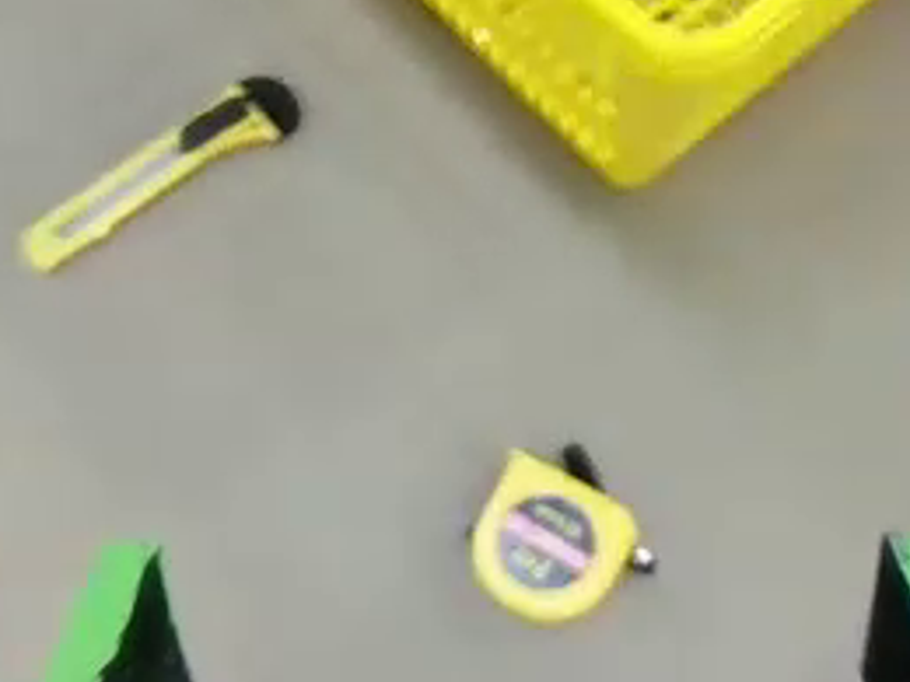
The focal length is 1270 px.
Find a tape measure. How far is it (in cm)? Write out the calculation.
Location: (558, 540)
Opposite edges: (502, 473), (595, 604)
Size in pixels = √((595 − 502)² + (604 − 473)²) = 161 px
Physical size ≈ 6.5 cm
Distance = focal length × physical size / size in pixels = 1270 × 6.5 / 161 = 51.3 cm
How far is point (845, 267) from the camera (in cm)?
56.7
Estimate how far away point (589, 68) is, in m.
0.48
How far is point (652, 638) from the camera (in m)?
0.49
